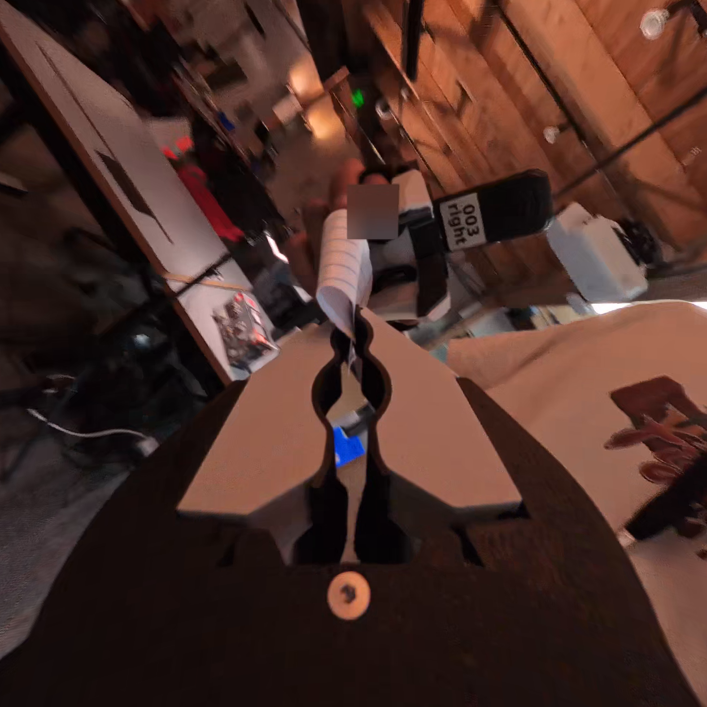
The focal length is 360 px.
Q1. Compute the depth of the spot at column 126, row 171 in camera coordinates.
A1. Roughly 1.367 m.

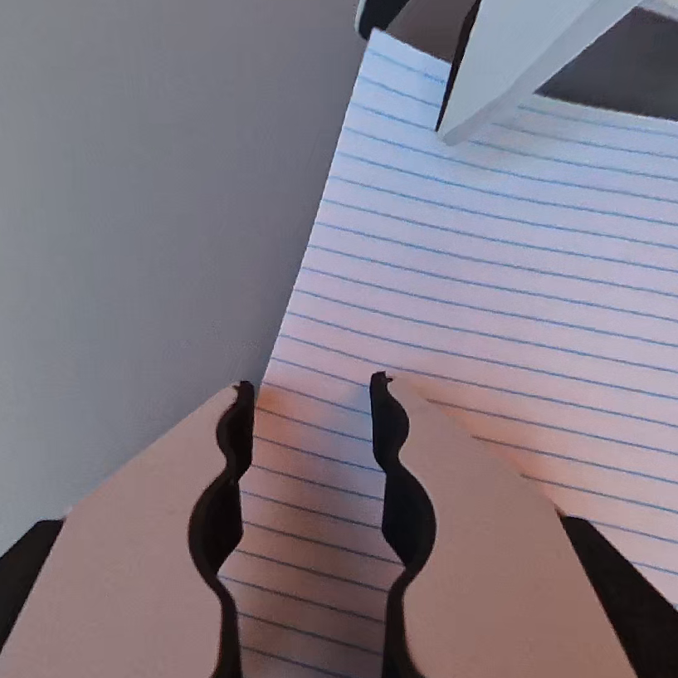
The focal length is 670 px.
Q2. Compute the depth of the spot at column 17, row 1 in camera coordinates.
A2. Roughly 0.228 m.

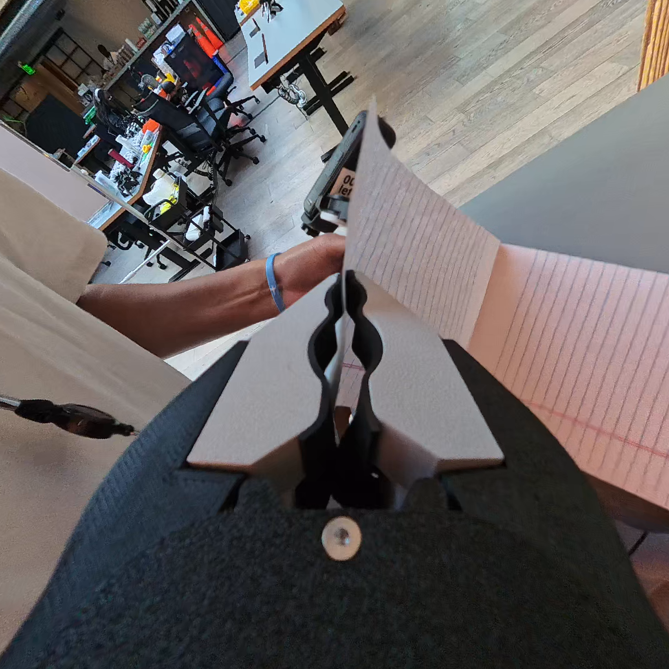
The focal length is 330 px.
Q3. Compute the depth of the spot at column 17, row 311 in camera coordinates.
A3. Roughly 0.230 m.

